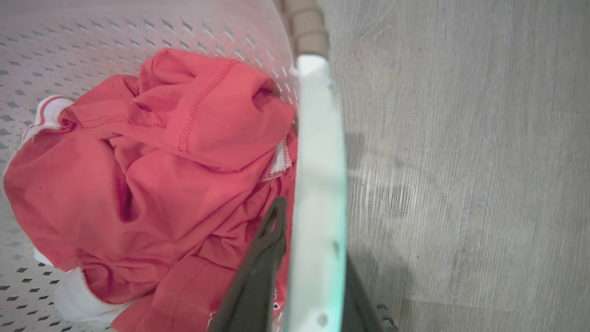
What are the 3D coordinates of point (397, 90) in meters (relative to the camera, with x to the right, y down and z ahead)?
(0.155, -0.111, 0.334)

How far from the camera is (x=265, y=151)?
0.133m

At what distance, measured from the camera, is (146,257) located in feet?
0.473

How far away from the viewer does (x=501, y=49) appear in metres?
0.316

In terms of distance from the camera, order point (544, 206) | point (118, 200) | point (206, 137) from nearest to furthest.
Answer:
point (206, 137)
point (118, 200)
point (544, 206)

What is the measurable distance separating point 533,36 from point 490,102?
0.122 m

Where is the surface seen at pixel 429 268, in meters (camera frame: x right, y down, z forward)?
(0.199, 0.151, 0.324)

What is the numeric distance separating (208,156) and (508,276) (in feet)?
1.431

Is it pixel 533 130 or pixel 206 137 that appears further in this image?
pixel 533 130

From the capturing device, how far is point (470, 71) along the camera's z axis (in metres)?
0.321

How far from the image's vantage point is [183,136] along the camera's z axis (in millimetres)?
114

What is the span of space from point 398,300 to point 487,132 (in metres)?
0.276

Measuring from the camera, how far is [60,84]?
164 mm

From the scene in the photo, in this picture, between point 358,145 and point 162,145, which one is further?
point 358,145

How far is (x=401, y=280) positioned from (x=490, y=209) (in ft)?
0.535

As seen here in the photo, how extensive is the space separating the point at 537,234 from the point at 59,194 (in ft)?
1.760

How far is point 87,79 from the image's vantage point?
0.528ft

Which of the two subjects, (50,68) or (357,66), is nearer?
(50,68)

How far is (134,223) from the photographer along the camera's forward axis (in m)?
0.134

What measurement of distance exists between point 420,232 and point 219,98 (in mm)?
336

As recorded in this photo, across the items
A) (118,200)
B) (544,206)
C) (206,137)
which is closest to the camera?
(206,137)

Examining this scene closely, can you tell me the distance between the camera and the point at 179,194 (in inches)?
5.14

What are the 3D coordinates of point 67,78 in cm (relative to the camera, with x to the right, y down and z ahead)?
(-16.6, -6.4, 16.0)
